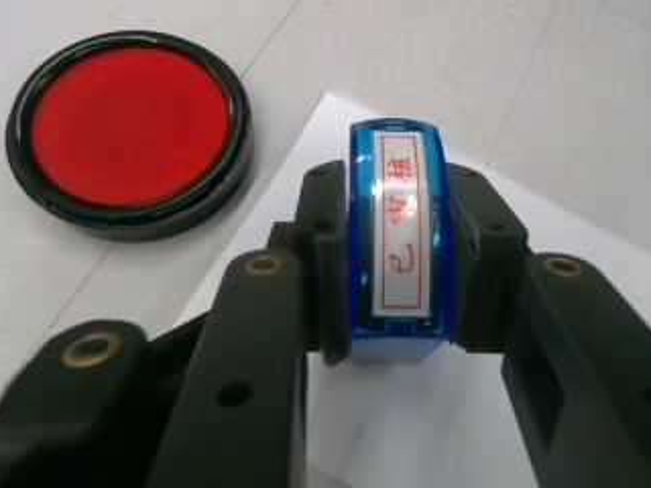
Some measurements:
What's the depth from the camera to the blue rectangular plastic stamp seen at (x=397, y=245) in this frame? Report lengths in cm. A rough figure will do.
About 9 cm.

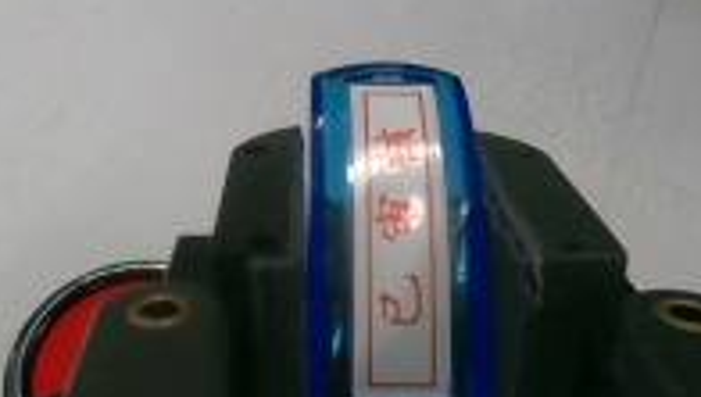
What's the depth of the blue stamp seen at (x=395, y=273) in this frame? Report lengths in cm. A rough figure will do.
About 9 cm.

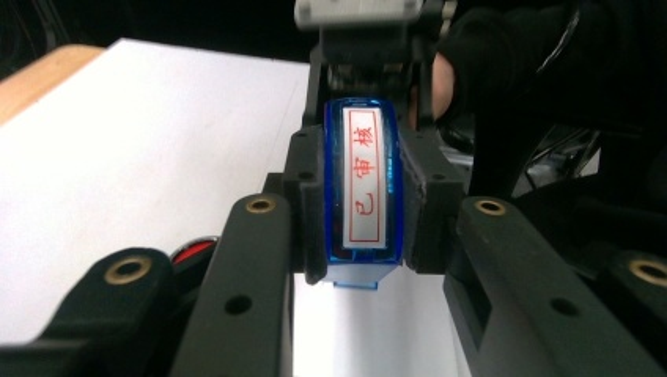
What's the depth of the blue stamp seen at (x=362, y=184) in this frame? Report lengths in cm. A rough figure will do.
About 10 cm.

